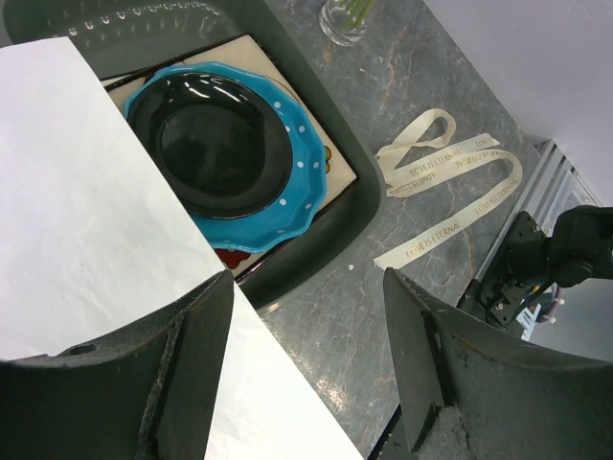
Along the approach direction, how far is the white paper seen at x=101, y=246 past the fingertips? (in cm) 9.2 cm
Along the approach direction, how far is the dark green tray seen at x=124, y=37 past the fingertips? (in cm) 32.5 cm
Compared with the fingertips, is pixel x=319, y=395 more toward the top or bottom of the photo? bottom
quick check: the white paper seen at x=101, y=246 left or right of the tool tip left
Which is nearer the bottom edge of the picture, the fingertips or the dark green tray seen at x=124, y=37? the fingertips
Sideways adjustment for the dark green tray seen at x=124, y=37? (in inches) left 7.7 in
